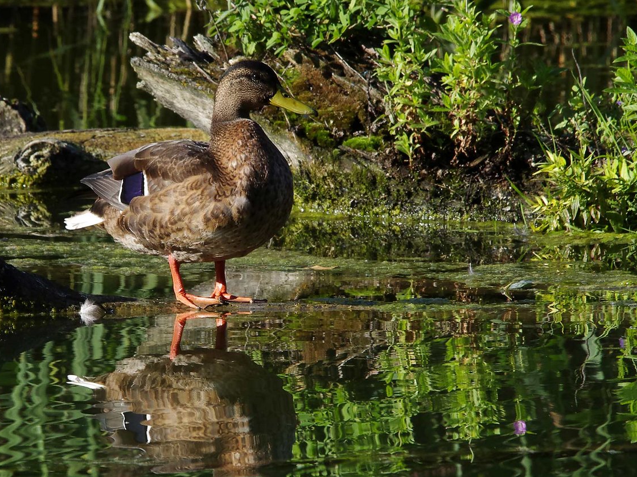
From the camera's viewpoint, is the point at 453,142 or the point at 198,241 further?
the point at 453,142

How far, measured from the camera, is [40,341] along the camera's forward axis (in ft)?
28.4

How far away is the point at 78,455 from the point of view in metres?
6.24

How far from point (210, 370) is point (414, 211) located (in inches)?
240

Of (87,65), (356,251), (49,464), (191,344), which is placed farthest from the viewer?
(87,65)

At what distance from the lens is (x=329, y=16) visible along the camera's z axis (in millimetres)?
13552

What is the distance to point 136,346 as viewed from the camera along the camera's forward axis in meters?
8.57

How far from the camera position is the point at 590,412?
682cm

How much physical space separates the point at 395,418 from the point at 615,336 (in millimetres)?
1941

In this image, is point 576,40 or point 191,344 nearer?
point 191,344

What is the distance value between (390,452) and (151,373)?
181 centimetres

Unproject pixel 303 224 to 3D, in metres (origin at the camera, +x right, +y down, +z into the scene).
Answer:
(-0.09, -0.08, 13.90)

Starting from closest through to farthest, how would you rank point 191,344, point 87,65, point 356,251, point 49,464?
point 49,464
point 191,344
point 356,251
point 87,65

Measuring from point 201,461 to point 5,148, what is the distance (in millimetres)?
9958

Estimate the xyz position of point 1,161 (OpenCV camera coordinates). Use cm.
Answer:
(-212, -52, 1586)

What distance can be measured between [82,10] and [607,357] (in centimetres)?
2581

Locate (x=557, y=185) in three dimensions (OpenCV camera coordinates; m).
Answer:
(1.31, -0.29, 13.03)

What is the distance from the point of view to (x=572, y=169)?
496 inches

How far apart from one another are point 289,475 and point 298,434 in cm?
62

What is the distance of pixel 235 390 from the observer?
750 cm

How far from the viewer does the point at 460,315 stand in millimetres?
9250

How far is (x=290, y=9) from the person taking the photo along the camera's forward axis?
13.6 meters

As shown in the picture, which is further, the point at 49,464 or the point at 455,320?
the point at 455,320
